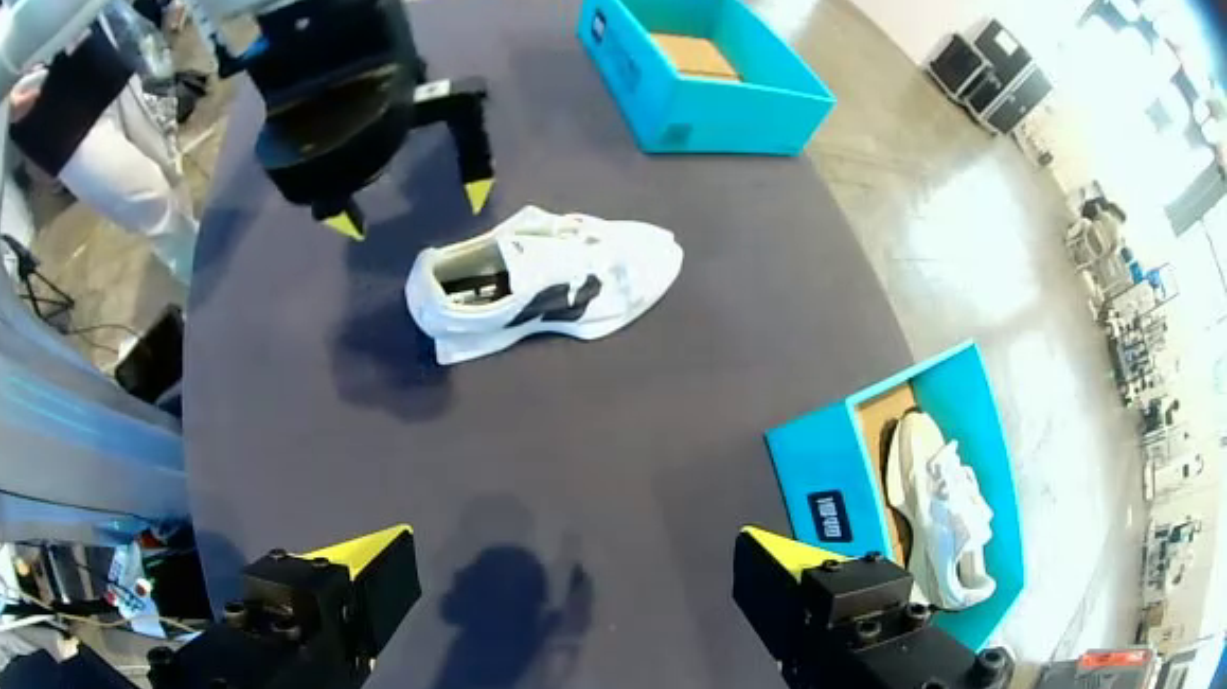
<question>How wide should I open the fingers to get around the white shoe? Measure in cm.</question>
<answer>13.0 cm</answer>
<question>Estimate how far from the lens the white shoe is. Measure in cm.</question>
<answer>38.3 cm</answer>
